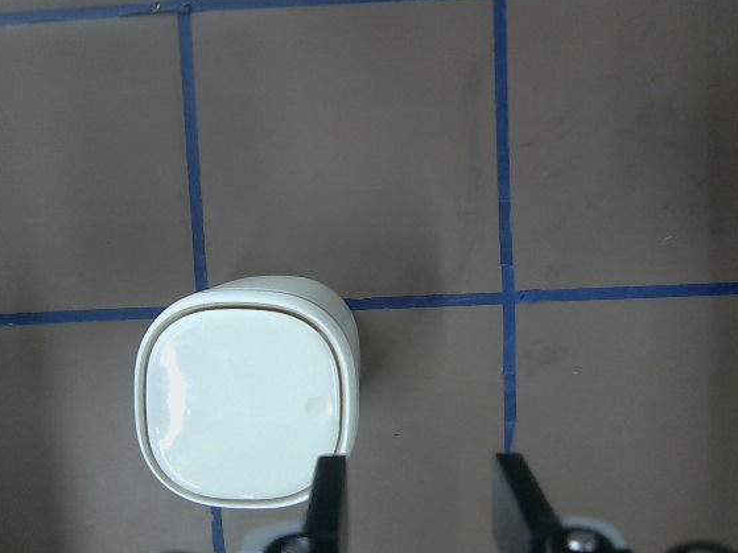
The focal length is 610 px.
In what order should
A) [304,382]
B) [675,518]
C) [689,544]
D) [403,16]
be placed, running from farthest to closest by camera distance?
[675,518] → [403,16] → [304,382] → [689,544]

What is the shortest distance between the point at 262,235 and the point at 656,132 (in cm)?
31.3

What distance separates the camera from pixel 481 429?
1.610 ft

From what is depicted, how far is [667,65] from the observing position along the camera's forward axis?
1.482ft

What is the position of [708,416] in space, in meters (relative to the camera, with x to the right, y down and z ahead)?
(0.270, 0.111, 0.481)

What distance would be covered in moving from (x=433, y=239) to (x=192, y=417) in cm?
22.1

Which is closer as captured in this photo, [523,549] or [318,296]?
[523,549]

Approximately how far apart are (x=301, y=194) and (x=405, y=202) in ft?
0.27

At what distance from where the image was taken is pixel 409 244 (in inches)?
18.73

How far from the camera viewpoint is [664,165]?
0.46m

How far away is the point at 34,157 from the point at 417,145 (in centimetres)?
29.9

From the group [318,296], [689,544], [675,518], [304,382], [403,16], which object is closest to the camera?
[689,544]

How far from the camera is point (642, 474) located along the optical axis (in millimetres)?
489

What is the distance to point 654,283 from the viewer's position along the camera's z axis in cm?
47.1

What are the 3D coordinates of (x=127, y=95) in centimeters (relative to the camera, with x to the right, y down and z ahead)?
(-18.6, -14.0, 47.1)

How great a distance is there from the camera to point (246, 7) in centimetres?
46.0

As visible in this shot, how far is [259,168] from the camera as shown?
47.3cm

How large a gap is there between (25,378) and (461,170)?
0.39 m

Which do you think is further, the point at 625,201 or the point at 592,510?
the point at 592,510

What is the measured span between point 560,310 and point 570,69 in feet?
0.61

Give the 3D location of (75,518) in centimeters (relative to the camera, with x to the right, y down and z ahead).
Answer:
(-24.6, 20.3, 51.8)

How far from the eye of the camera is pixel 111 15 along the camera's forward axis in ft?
1.52

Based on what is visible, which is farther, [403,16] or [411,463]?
[411,463]
